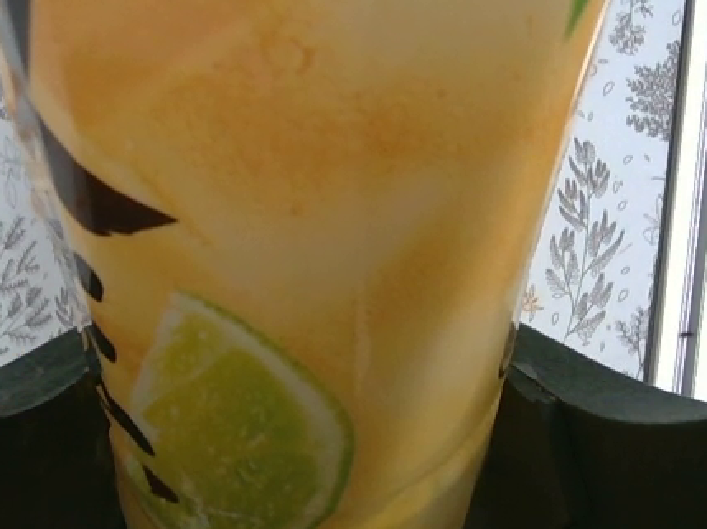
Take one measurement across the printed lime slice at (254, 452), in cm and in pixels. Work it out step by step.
Actual size ≈ 2.7 cm
Edges: (134, 399), (342, 492)
Size in the image = sqrt((342 - 134)^2 + (492 - 399)^2) = 228 px
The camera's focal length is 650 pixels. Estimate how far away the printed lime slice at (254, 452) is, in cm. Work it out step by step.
Depth = focal length * actual size / size in the image = 650 * 2.7 / 228 = 7.7 cm
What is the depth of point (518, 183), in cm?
6.3
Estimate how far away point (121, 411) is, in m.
0.076
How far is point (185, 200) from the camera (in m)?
0.058
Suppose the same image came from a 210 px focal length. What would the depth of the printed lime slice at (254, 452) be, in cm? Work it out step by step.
Depth = focal length * actual size / size in the image = 210 * 2.7 / 228 = 2.5 cm
